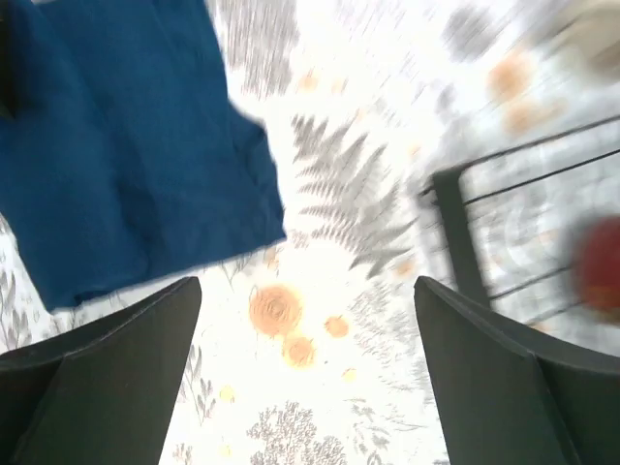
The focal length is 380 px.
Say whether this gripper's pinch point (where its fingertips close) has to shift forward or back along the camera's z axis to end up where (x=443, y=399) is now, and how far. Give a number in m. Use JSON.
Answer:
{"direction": "back", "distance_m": 0.032}

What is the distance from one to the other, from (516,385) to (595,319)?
0.396 m

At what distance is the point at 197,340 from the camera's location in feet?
0.984

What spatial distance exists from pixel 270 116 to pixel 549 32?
30.3cm

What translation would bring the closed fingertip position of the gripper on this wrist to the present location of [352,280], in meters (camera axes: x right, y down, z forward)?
(0.038, 0.019, 0.182)

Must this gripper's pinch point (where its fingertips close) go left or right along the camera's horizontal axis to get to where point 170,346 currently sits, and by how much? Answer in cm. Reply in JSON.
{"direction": "left", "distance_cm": 4.2}

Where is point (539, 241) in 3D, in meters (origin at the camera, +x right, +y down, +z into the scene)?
(0.226, 0.005, 0.373)

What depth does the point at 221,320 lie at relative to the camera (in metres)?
0.304

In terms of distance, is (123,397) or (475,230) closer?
(123,397)

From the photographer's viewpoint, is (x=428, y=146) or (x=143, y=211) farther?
(x=428, y=146)

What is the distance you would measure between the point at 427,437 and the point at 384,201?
8.78 inches

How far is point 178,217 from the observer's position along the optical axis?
0.292 meters

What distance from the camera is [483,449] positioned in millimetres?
90

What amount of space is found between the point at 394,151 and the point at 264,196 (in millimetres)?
124

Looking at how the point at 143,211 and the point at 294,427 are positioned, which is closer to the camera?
the point at 143,211

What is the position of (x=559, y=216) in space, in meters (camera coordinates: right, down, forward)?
(0.251, -0.020, 0.379)

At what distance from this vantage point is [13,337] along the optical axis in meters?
0.268

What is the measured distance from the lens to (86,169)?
0.841 feet

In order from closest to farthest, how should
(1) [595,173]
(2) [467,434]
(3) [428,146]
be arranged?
1. (2) [467,434]
2. (3) [428,146]
3. (1) [595,173]

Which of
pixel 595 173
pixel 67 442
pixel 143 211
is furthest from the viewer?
pixel 595 173

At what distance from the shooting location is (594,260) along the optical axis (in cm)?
35.1

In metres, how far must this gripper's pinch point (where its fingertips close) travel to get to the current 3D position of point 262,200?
0.172

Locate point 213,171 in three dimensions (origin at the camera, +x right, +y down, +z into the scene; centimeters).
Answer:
(-7.6, -5.1, 30.0)

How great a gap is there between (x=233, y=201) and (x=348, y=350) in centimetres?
16.1

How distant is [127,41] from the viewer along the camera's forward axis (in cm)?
28.1

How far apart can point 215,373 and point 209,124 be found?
0.650 ft

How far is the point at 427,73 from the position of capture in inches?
13.68
